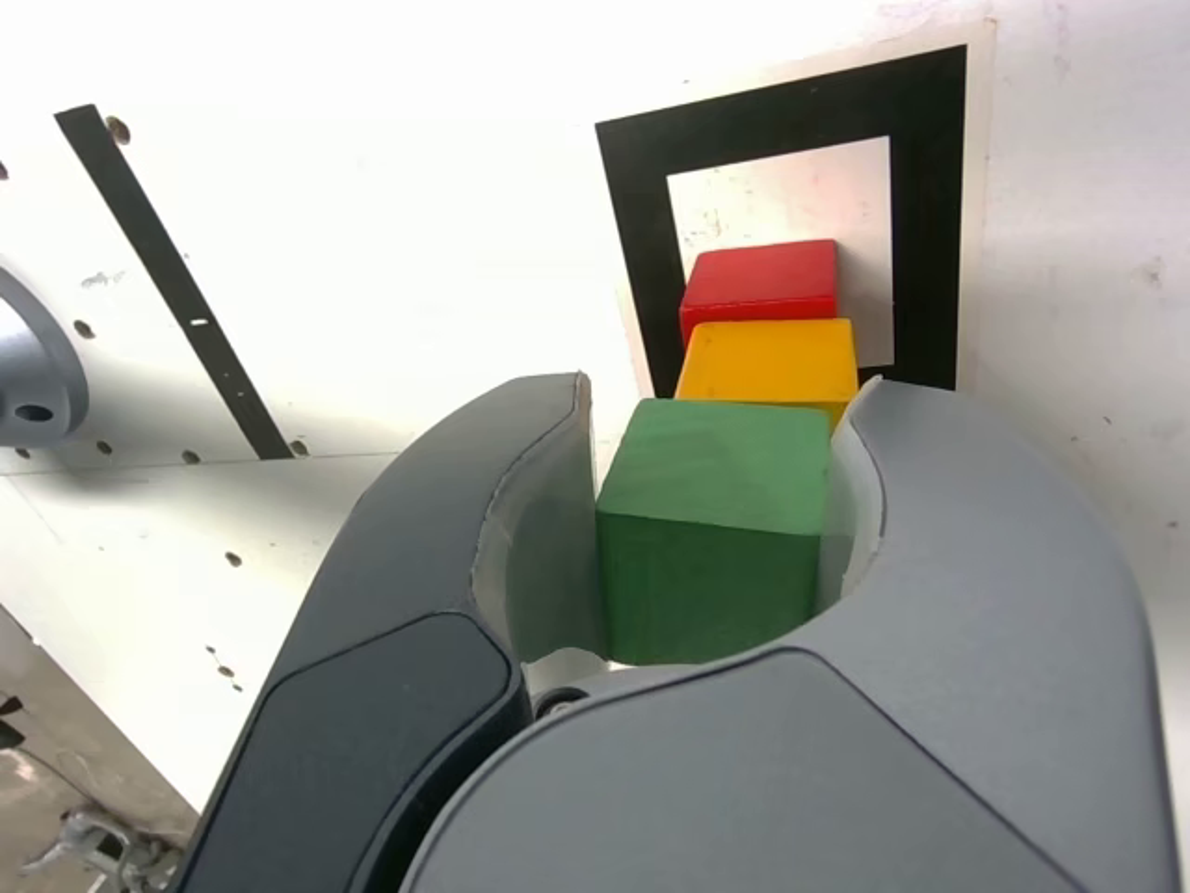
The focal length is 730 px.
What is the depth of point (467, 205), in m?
0.234
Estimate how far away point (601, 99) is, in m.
0.206
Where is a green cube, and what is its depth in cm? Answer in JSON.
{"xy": [675, 531], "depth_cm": 11.6}
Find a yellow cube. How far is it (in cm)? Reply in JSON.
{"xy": [800, 361], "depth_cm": 17.0}
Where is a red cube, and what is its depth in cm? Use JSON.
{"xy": [766, 279], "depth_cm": 19.9}
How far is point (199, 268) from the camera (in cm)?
27.5
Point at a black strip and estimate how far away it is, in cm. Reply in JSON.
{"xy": [84, 129], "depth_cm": 25.2}
